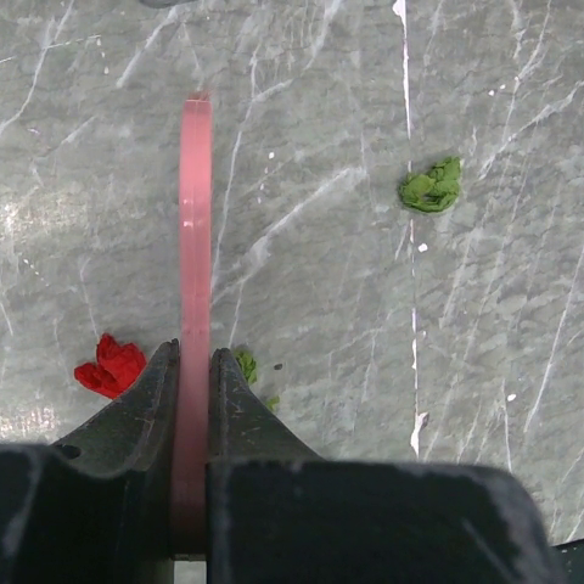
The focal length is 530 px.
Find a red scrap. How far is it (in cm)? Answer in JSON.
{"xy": [111, 366], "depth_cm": 29.6}
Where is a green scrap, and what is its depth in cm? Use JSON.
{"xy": [433, 186], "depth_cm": 34.4}
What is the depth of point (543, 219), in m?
0.394
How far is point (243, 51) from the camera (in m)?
0.324
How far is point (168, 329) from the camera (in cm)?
33.0
